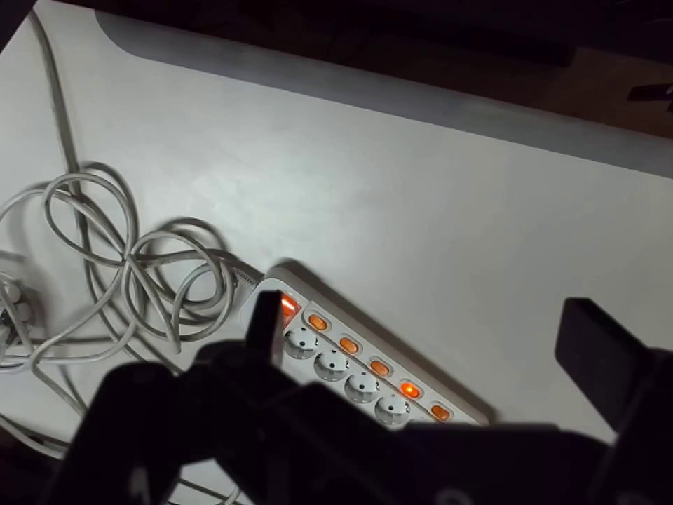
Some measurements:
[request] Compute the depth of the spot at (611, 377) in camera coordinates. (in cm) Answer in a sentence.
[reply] That's 13 cm.
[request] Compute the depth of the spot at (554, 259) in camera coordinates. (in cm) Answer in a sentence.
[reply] That's 54 cm.
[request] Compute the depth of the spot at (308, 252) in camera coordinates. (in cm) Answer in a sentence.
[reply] That's 56 cm.
